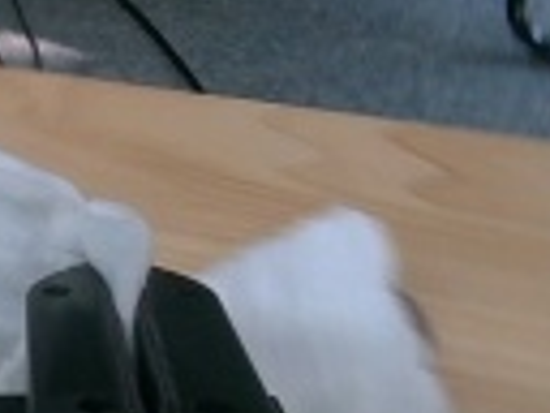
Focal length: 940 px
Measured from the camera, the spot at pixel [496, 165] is 32.1 cm away.
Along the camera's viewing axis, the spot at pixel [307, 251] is 28.6 cm out.
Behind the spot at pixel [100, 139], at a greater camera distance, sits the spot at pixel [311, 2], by 100.1 cm.
